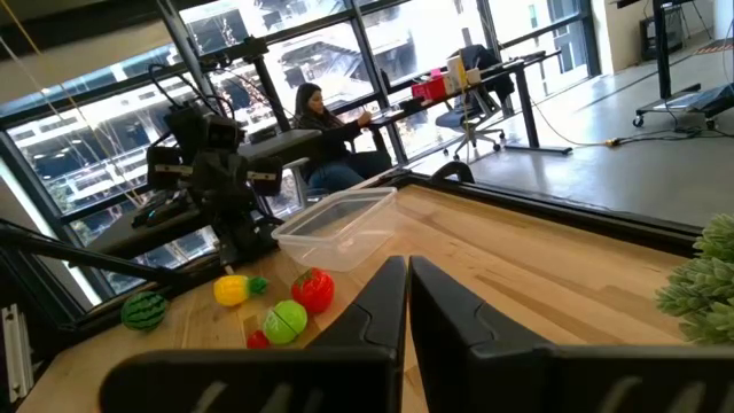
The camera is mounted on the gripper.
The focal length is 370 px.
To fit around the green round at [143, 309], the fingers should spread 6.5 cm.
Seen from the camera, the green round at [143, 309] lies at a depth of 58.7 cm.
